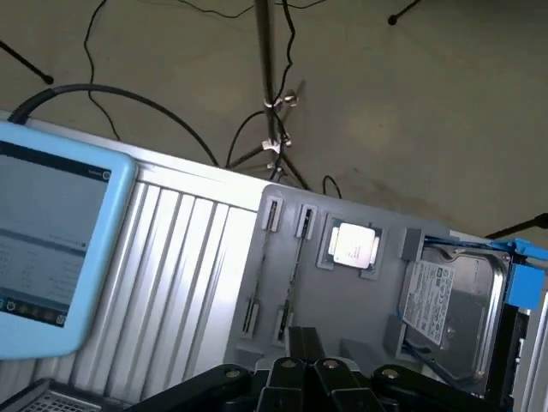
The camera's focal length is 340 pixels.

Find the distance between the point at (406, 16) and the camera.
127 cm.
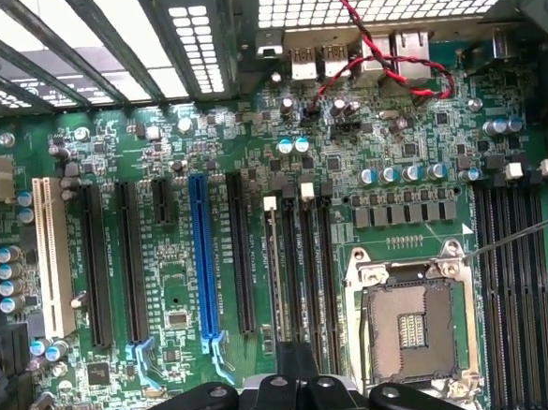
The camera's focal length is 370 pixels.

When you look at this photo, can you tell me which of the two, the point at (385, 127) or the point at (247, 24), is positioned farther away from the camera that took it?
The point at (385, 127) is farther.
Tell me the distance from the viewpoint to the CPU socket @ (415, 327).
Roughly 22 cm from the viewpoint.
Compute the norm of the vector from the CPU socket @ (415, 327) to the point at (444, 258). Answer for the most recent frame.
I get 4 cm.
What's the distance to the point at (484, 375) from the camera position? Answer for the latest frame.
That's 22 cm.
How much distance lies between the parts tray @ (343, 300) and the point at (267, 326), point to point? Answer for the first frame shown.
They're about 8 cm apart.
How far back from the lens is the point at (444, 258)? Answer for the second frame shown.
22 cm or so.
